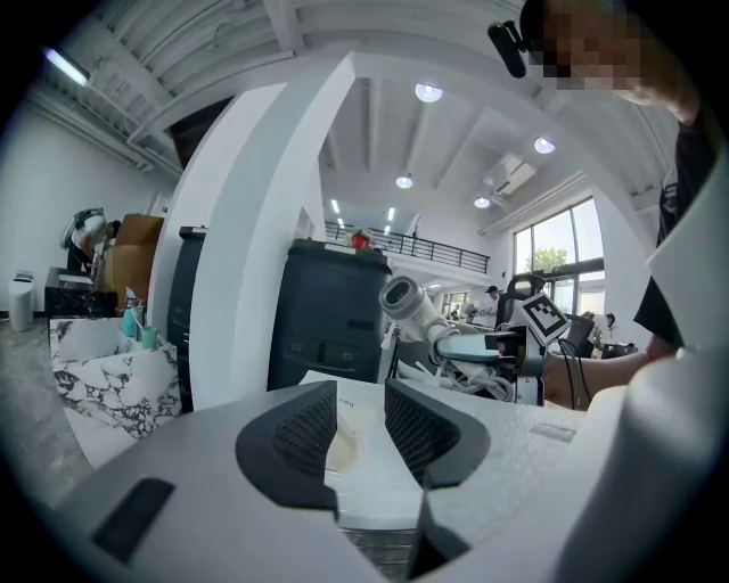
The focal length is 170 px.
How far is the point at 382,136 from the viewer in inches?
168.40

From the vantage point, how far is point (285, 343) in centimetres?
72.8

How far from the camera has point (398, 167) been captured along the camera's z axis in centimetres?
524.2

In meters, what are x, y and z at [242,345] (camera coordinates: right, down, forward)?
(-0.386, 0.172, 0.477)

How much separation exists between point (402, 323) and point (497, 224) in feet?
24.250

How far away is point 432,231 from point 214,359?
693.5 cm

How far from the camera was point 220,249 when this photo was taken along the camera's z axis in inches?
17.79

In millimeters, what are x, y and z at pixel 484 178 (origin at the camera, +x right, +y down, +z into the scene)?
(4016, -3744, 4297)

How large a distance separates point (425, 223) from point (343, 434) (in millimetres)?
6864

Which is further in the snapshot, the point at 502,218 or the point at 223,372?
the point at 502,218

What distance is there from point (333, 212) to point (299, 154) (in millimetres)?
6374

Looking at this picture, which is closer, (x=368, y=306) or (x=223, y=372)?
(x=223, y=372)

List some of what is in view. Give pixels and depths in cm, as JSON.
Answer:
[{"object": "bag", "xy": [342, 438], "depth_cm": 30.8}]

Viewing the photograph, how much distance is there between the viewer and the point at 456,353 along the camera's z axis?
0.216 m

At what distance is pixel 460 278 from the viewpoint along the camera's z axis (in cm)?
602.8

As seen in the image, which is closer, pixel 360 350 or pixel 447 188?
pixel 360 350

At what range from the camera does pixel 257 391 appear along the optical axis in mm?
587

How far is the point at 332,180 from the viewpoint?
5670 millimetres
